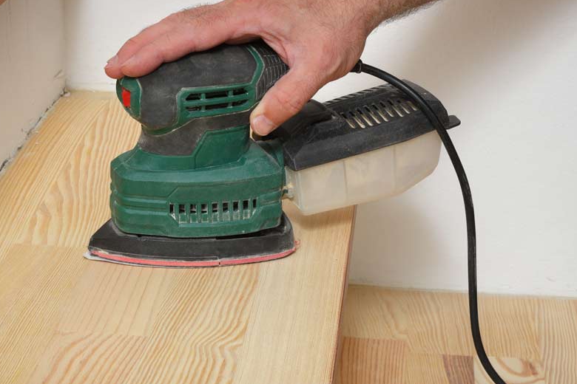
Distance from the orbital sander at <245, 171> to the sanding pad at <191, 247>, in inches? 2.5 in.
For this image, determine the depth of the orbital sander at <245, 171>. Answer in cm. 91.0 cm.
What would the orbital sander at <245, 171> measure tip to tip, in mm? 227 mm.
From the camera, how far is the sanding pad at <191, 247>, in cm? 92.2 cm.
